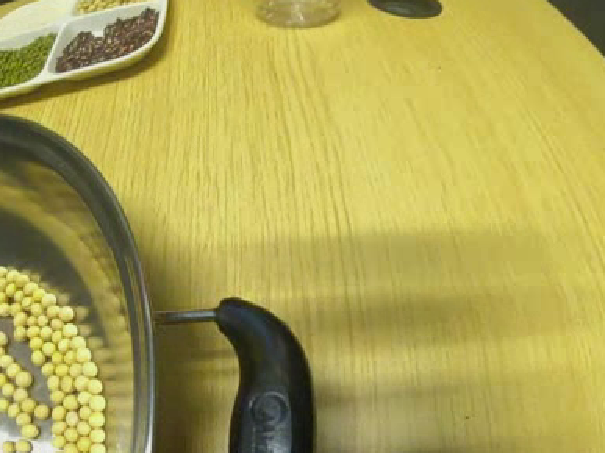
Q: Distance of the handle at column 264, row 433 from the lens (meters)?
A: 0.108 m
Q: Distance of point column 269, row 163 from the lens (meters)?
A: 0.255 m
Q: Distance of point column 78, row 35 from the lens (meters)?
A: 0.334 m
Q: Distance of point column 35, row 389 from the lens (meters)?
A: 0.172 m
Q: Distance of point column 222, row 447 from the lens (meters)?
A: 0.168 m
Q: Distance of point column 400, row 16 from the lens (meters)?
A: 0.345 m
